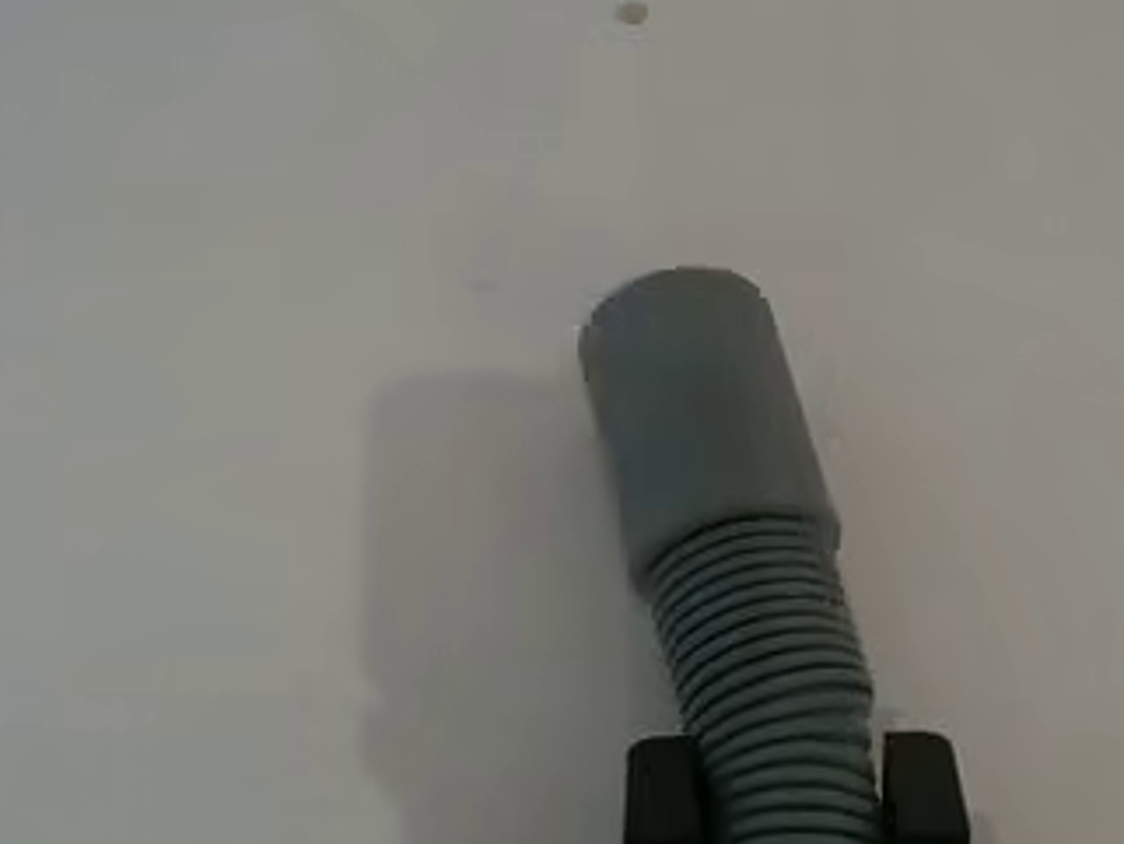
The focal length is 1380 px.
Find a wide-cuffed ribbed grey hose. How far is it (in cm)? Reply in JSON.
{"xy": [740, 611], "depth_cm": 17.2}
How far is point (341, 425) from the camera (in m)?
0.197
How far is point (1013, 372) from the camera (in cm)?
20.4
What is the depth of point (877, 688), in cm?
18.2
